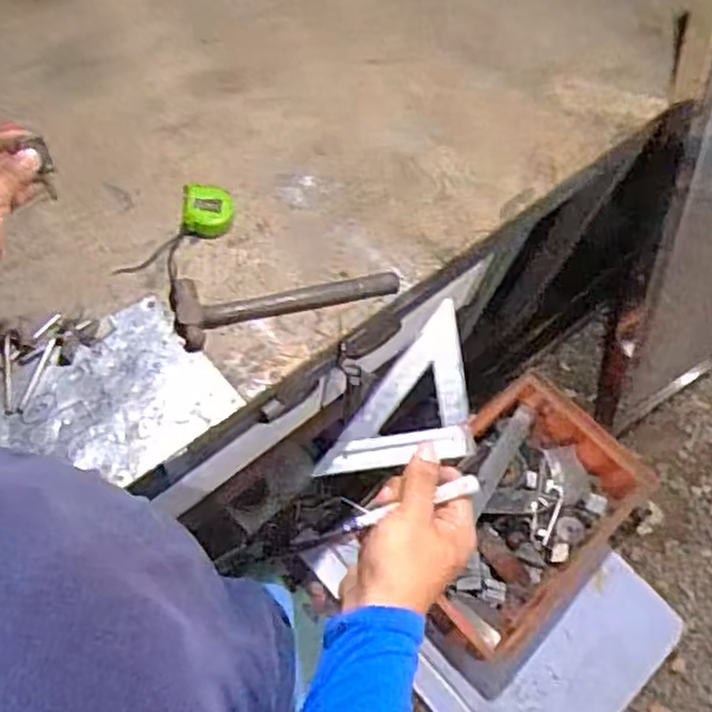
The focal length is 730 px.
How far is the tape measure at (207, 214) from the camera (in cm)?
94.2
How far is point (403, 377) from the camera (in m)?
0.572
